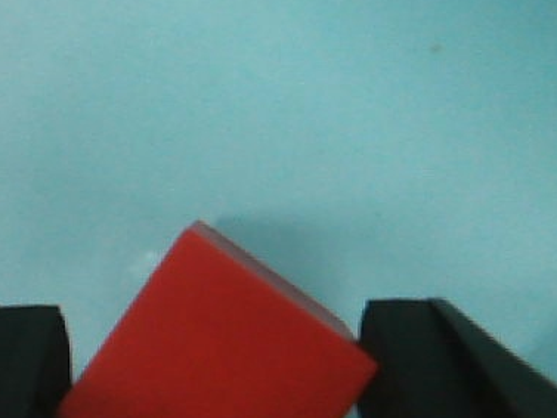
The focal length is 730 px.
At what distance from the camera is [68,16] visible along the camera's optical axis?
0.148 meters

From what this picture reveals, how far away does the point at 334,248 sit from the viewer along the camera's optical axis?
15.2cm

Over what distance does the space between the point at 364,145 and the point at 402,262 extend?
0.082ft

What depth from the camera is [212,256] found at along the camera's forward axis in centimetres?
10.6

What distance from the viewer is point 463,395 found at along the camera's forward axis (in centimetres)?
9.6

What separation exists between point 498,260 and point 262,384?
0.232ft

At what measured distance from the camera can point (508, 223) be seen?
0.155 meters

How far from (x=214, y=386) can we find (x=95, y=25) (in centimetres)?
8.3

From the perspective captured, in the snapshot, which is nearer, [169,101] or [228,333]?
[228,333]

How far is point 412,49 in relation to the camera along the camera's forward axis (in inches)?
6.02

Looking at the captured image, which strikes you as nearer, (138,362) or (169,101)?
(138,362)

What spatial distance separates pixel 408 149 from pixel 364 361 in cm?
6.1

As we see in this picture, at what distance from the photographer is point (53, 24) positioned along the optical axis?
0.147 metres

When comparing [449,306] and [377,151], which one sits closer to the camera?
[449,306]

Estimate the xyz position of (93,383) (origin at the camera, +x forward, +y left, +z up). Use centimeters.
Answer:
(10.2, 2.6, -2.4)

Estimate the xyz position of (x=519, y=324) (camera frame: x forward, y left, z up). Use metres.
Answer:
(0.155, -0.048, -0.023)

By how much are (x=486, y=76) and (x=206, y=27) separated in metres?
0.059

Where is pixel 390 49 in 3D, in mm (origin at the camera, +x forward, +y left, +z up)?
(153, -23, 33)

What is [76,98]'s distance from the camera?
5.83 inches

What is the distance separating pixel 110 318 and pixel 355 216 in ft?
0.179

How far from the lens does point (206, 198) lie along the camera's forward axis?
0.493 ft
